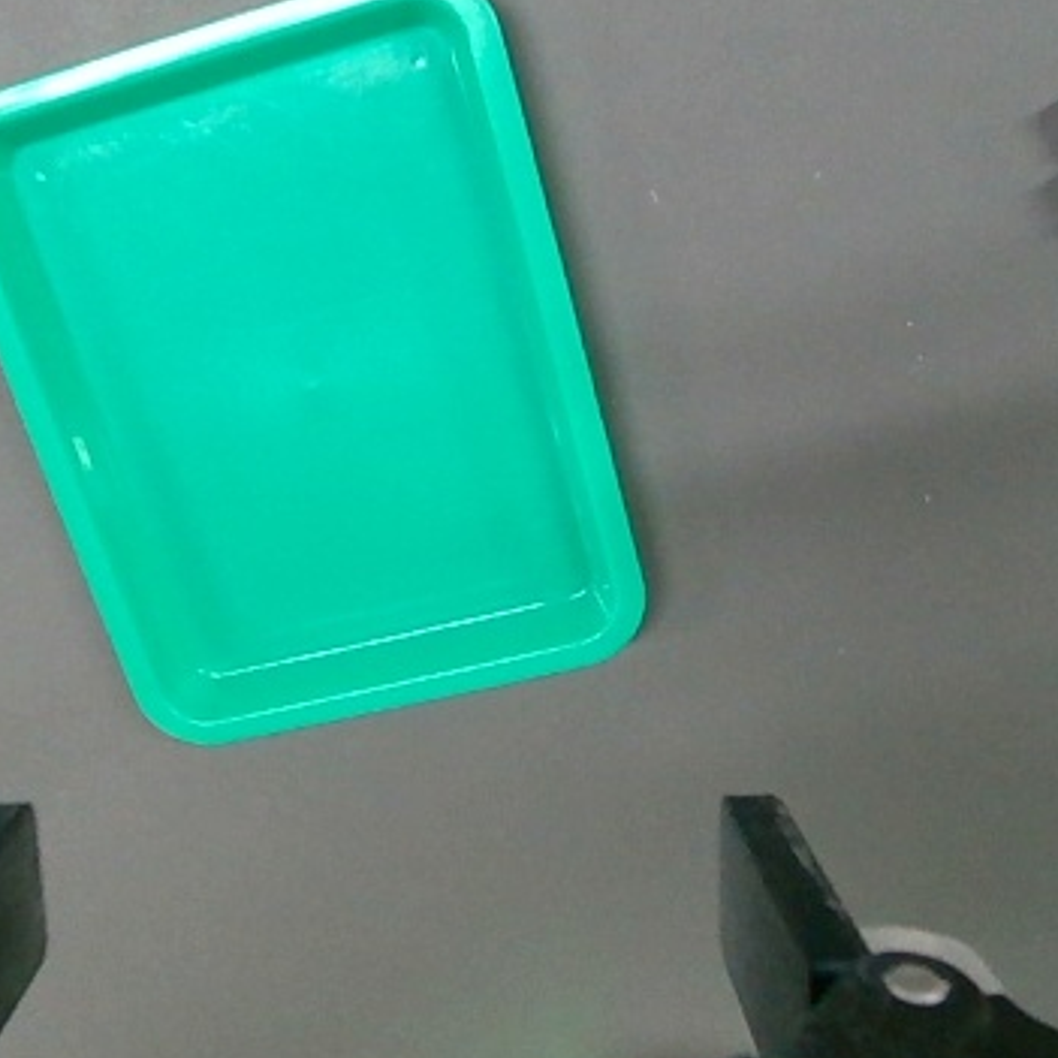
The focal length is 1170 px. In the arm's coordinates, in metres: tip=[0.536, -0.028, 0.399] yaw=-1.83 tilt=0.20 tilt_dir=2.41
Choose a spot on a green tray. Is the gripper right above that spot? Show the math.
Green tray: pixel (257, 242)
Spot straight below the gripper: (514, 343)
Error right in the picture ≈ -0.119 m
Error up in the picture ≈ 0.048 m
Picture right, in the arm's axes = (cos(yaw), sin(yaw)) = (cos(-1.83), sin(-1.83)) = (-0.256, -0.967)
Picture up, in the arm's axes = (-sin(yaw), cos(yaw)) = (0.967, -0.256)
Move = error right × picture right + error up × picture up = -0.119 × (-0.256, -0.967) + 0.048 × (0.967, -0.256) = (0.077, 0.103) m
Target = tip + move = (0.536, -0.028) + (0.077, 0.103) = (0.613, 0.075) m
Length of the move = √(0.077² + 0.103²) = 0.129 m
Lined up (within 0.02 m)? 0.129 ≥ 0.02, so no
